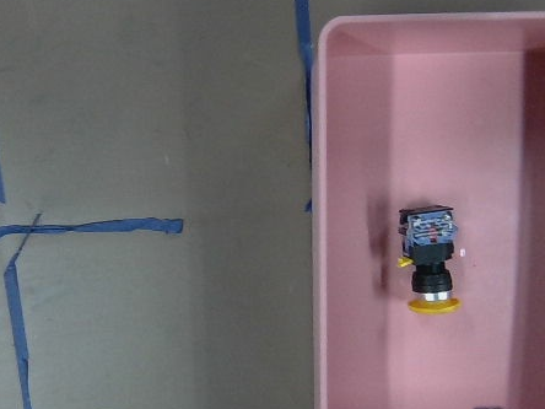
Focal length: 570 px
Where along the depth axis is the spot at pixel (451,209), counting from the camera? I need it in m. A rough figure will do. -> Close to 0.41 m.
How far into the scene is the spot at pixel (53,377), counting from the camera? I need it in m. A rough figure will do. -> That's 0.44 m.
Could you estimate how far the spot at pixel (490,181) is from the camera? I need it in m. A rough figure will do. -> The camera is 0.44 m from the spot at pixel (490,181).
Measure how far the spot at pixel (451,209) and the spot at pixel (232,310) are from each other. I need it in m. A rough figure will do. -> Close to 0.18 m.
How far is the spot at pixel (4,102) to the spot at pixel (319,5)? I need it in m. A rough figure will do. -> About 0.24 m apart.
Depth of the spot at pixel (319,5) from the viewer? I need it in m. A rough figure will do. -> 0.41 m from the camera.
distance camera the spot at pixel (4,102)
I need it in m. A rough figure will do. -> Maybe 0.41 m.
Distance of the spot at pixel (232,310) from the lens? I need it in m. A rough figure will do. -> Roughly 0.44 m from the viewpoint.
